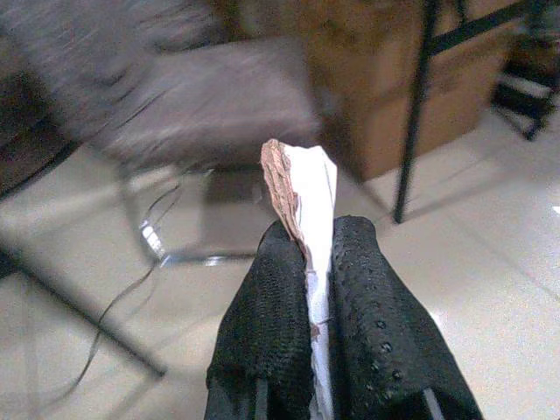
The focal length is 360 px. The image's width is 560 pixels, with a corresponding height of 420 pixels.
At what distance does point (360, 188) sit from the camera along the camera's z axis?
3.353ft

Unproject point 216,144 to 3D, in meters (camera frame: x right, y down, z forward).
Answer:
(-0.118, -0.115, 0.635)

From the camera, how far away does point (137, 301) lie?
0.861 metres

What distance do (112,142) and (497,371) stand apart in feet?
2.790

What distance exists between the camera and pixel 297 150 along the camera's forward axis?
4.03 inches

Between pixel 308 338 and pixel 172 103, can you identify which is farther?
pixel 172 103

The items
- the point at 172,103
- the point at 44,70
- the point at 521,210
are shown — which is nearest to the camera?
the point at 44,70

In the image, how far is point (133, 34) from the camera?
0.795 meters

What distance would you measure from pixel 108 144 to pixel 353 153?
631 millimetres

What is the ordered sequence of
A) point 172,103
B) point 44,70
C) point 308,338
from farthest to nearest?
1. point 172,103
2. point 44,70
3. point 308,338

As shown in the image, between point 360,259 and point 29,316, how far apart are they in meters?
1.037

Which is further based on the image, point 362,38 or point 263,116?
point 362,38

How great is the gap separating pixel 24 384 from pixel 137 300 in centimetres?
27.2

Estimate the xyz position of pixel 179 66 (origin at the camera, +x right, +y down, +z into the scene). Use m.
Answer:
(-0.235, -0.328, 0.811)

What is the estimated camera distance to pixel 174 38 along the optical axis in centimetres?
92.8

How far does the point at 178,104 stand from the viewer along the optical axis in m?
0.692

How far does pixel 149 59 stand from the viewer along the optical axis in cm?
82.4

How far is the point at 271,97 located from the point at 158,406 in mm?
645

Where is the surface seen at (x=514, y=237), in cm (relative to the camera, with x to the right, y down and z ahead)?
(57.6, 6.9, 88.3)

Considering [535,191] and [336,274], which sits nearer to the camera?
[336,274]

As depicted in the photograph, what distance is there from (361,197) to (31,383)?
0.892 metres

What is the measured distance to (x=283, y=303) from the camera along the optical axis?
0.209 feet

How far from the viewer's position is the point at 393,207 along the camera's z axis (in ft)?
3.172
